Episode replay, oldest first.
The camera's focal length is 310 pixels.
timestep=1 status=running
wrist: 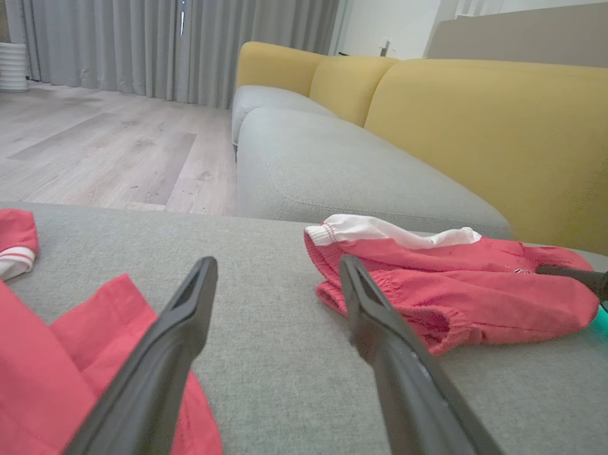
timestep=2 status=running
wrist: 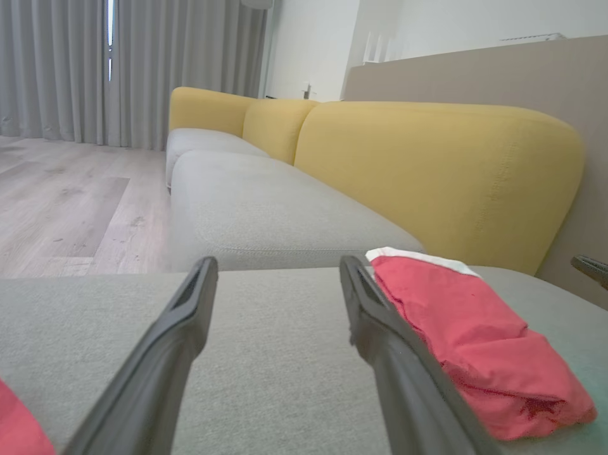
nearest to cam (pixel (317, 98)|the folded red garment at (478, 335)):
The folded red garment at (478, 335).
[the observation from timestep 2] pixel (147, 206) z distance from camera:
157.9 centimetres.
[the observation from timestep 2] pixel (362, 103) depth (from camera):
125.6 centimetres.
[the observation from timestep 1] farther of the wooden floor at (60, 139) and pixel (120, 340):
The wooden floor at (60, 139).
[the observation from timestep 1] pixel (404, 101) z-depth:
129.6 centimetres.
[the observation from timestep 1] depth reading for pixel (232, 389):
15.9 centimetres.
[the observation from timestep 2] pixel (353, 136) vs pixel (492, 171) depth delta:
47.2 centimetres.
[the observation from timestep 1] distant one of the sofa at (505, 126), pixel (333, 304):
The sofa at (505, 126).
